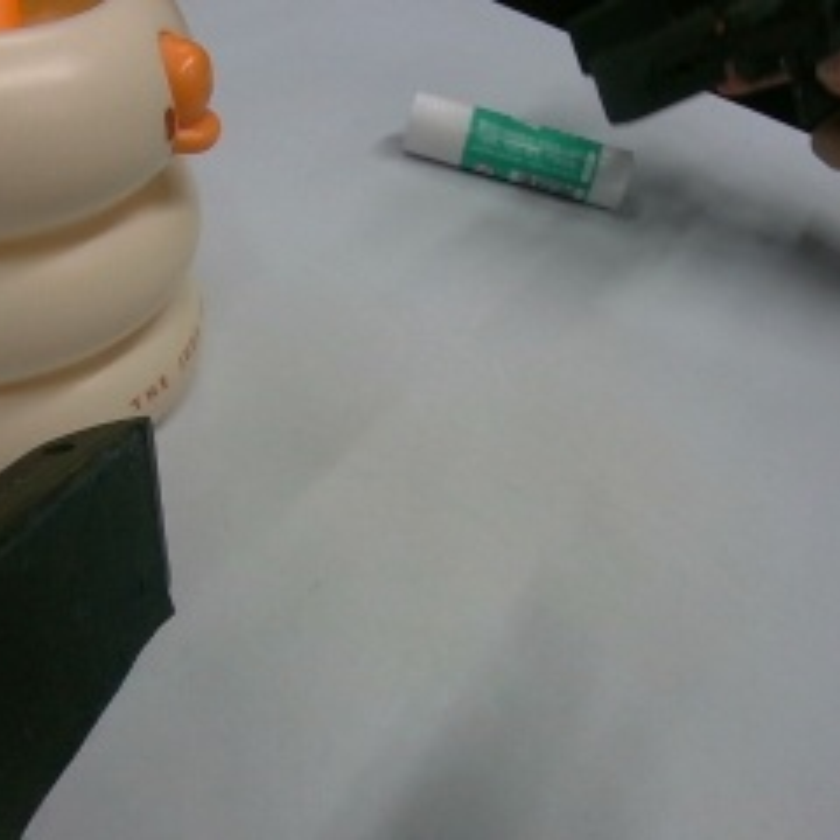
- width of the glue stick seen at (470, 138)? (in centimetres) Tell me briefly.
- Side to side, the width of the glue stick seen at (470, 138) is about 2.3 cm.
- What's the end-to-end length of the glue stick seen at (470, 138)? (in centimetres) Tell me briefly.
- Tip to tip, the glue stick seen at (470, 138) measures about 9.5 cm.
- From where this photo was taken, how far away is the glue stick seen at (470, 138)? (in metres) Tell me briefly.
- The estimated depth of the glue stick seen at (470, 138) from the camera is 0.317 m.
